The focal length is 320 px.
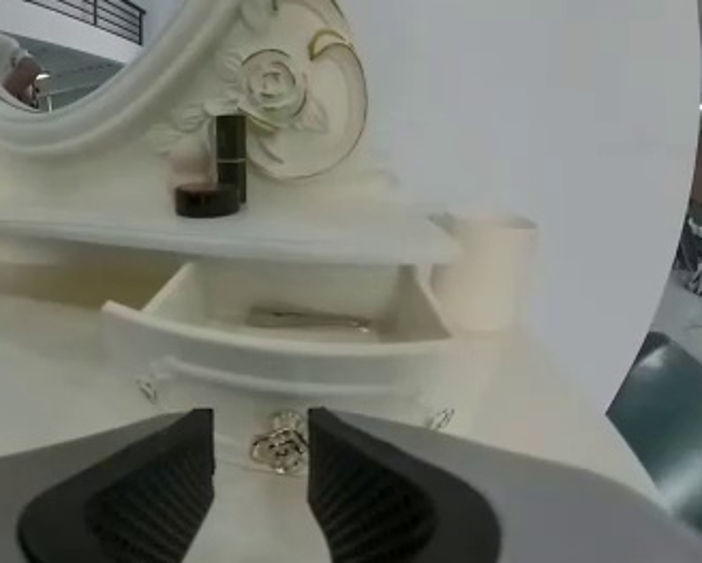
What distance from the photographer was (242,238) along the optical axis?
0.172 meters

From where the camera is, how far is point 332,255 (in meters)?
0.175

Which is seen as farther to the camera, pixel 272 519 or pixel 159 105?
pixel 159 105

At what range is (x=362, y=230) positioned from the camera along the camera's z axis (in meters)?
0.209

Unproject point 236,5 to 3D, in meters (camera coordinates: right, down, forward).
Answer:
(-0.083, -0.236, 0.206)

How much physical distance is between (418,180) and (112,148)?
0.308m

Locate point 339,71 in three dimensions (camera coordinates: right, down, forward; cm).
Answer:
(-0.2, -18.0, 24.9)

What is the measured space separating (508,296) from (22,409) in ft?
1.159

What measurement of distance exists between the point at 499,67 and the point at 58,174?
48.5 cm

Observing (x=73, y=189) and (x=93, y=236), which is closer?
(x=93, y=236)

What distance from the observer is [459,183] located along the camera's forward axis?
1.043 feet

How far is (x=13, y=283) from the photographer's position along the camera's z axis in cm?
23.3

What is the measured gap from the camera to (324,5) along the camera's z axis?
221 millimetres

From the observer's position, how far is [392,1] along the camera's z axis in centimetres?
23.8

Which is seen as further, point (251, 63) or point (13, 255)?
point (13, 255)

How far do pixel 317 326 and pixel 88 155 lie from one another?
292 millimetres

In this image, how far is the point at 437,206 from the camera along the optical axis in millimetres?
315

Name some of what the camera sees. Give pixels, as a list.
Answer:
- ornate metal drawer handle [281,444]
